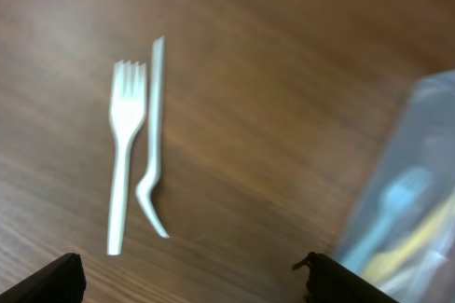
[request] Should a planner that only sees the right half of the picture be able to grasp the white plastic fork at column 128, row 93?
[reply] No.
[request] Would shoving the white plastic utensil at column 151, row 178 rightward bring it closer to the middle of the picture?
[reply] Yes.
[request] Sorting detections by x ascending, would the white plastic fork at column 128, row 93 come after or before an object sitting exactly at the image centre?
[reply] Before.
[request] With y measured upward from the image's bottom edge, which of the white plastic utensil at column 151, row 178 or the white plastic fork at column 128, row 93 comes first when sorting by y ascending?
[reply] The white plastic utensil.
